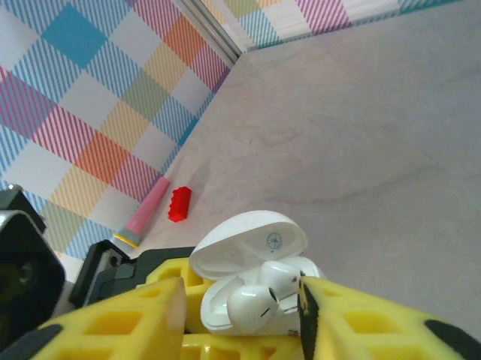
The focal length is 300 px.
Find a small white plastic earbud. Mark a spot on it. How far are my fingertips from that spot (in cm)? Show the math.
Where the fingertips would meet: at (241, 292), depth ≈ 9.3 cm
Small white plastic earbud: at (252, 305), depth ≈ 9.5 cm
Forward = object depth − fingertip depth = 9.5 − 9.3 = 0.2 cm
Right of the fingertips ≈ 0.4 cm
Down from the fingertips ≈ 0.5 cm
Total distance = √(forward² + right² + down²) = √(0.2² + 0.4² + 0.5²) = 0.7 cm
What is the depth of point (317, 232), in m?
0.358
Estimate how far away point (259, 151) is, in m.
0.510
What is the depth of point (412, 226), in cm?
29.4
